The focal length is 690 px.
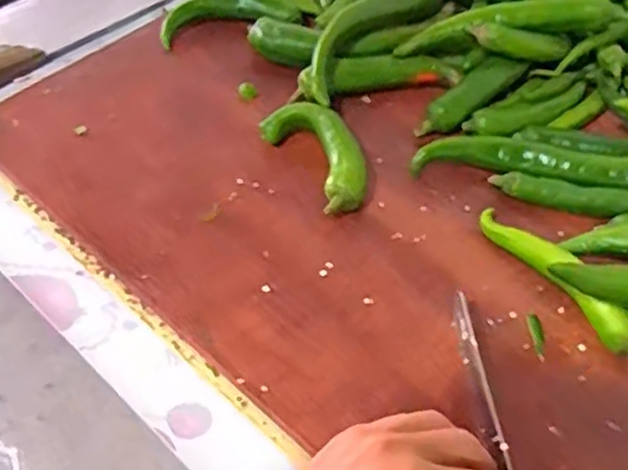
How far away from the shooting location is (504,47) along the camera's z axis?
524 mm

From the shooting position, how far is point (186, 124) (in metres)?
0.537

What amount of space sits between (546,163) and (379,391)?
20.7cm

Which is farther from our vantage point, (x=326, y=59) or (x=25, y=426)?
(x=25, y=426)

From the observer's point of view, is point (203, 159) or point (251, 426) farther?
point (203, 159)

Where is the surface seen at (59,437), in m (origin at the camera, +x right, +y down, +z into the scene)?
(-0.398, 0.320, 1.092)

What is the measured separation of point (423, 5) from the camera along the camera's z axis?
0.582 meters

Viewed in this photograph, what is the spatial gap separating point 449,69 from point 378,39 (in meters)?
0.060

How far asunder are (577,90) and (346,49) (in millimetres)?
181

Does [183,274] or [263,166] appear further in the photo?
[263,166]

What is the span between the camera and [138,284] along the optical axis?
0.443 m

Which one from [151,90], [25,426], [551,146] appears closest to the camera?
[551,146]

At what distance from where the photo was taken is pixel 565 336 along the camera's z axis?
1.374 ft

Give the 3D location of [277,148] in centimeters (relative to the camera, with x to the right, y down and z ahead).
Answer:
(-2.5, -6.2, 51.0)

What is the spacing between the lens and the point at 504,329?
1.381 ft

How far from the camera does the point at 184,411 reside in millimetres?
397

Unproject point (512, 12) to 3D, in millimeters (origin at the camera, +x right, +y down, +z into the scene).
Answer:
(149, -166, 525)

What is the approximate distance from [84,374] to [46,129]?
731 mm

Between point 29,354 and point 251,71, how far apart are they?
2.680 feet

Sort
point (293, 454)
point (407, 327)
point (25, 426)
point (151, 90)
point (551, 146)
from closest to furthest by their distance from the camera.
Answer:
point (293, 454)
point (407, 327)
point (551, 146)
point (151, 90)
point (25, 426)

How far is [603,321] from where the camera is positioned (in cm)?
41.0

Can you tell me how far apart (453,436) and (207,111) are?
0.325m

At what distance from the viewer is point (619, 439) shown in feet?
1.245
